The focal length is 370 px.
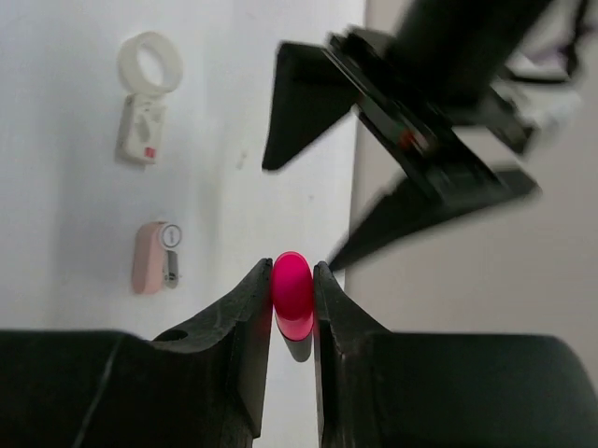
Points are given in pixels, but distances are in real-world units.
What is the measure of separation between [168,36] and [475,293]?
56.0 centimetres

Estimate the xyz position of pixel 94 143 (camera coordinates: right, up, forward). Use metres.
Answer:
(-0.172, 0.063, 0.294)

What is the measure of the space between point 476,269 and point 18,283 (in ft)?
1.94

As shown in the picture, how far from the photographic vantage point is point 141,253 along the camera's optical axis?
325 mm

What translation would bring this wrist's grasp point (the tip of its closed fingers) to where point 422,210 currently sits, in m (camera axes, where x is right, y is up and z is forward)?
(0.057, 0.024, 0.012)

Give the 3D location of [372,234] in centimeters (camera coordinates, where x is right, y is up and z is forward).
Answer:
(3.3, -0.7, 18.4)

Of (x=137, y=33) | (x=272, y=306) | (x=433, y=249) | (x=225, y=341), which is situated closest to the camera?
(x=225, y=341)

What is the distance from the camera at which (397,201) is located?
171 millimetres

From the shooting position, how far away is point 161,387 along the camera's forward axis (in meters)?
0.03

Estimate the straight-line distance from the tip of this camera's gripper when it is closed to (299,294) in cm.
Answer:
4.5

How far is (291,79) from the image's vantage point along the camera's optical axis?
21.9 centimetres

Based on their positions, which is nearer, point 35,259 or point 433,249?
point 35,259

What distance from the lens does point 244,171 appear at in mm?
447

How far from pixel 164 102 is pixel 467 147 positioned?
0.28 m

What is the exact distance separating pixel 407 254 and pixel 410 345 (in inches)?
25.78

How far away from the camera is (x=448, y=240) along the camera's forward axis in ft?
2.05

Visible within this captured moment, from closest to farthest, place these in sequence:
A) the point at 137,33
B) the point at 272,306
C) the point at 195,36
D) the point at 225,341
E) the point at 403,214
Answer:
the point at 225,341 < the point at 272,306 < the point at 403,214 < the point at 137,33 < the point at 195,36

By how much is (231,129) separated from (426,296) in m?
0.44

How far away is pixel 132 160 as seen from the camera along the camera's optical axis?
320 millimetres

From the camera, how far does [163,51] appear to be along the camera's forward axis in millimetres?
337

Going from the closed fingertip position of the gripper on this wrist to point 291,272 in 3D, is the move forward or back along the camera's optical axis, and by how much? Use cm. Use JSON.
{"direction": "back", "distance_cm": 2.1}

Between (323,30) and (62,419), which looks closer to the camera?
(62,419)

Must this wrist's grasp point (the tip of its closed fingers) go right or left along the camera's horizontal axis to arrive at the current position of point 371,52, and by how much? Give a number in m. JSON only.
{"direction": "right", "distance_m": 0.038}

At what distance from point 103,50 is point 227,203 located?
0.628ft

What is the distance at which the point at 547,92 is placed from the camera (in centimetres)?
21.8

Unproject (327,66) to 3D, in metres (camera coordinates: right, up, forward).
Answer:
(0.012, 0.094, 0.221)

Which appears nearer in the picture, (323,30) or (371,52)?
(371,52)
